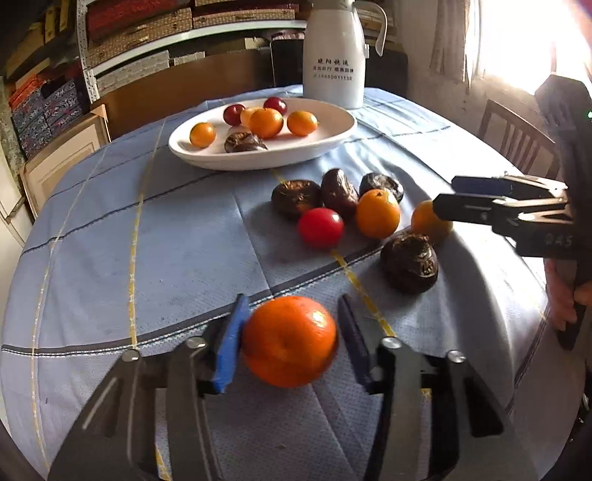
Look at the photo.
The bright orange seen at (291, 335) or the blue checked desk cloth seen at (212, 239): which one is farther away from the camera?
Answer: My answer is the blue checked desk cloth.
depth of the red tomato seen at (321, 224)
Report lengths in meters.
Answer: That's 0.149 meters.
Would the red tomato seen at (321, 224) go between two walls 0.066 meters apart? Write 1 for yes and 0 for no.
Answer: 1
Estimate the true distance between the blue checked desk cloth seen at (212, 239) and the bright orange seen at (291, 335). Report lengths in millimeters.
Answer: approx 115 millimeters
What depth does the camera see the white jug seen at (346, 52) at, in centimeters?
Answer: The white jug seen at (346, 52) sits about 31.9 centimeters away.
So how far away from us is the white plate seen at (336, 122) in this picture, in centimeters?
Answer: I'd estimate 29.7 centimeters.
